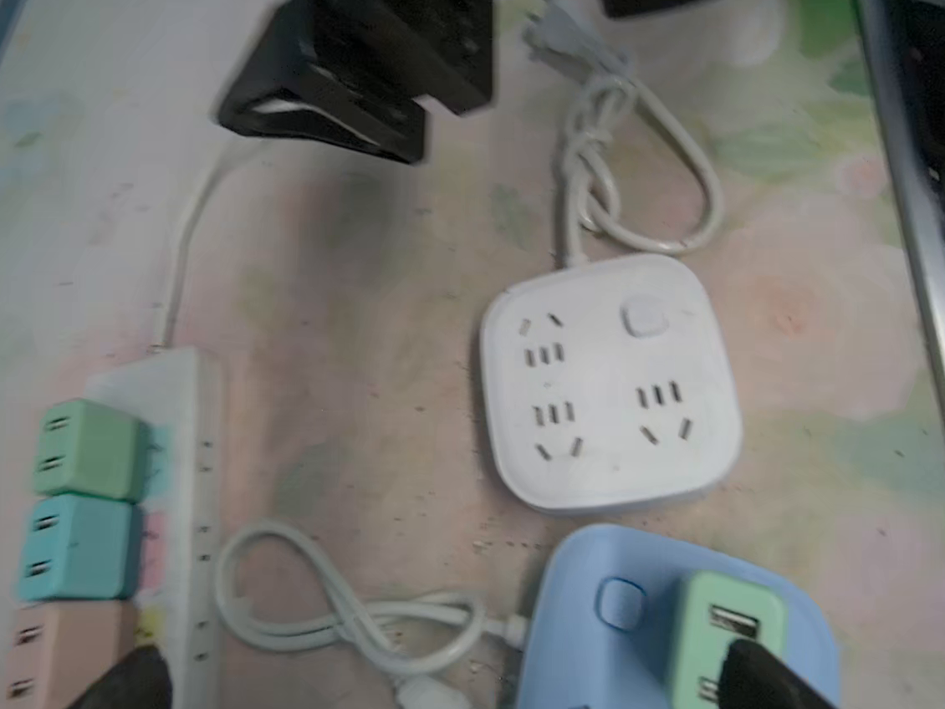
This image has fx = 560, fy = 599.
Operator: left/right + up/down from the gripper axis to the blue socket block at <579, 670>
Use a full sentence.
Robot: Aligning the claw with the blue socket block at <579, 670> in the tool frame takes 5.3 centimetres right and 10.5 centimetres down.
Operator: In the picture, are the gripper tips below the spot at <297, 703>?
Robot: No.
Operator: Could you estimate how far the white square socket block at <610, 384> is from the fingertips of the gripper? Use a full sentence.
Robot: The white square socket block at <610, 384> sits 16.1 centimetres from the gripper's fingertips.
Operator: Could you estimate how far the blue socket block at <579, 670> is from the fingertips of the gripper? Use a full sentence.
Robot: The blue socket block at <579, 670> sits 13.8 centimetres from the gripper's fingertips.
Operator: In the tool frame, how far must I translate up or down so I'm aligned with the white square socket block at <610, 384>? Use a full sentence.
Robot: The gripper's vertical error to the white square socket block at <610, 384>, expressed in its own frame, is 3.3 centimetres down.
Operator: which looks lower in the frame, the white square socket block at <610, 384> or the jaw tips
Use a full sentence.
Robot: The jaw tips are lower in the frame.
